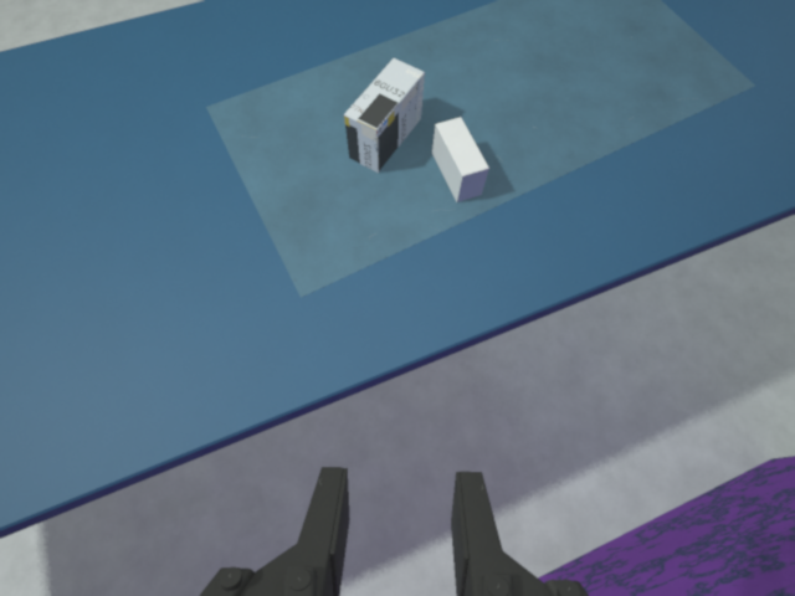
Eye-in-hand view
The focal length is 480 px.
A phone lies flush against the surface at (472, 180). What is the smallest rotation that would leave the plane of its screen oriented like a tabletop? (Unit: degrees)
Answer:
90 degrees.
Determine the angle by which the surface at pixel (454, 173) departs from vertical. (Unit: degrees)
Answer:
1 degree.
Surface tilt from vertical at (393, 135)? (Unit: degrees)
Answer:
0 degrees.
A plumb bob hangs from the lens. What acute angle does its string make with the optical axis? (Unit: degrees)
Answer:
23 degrees.
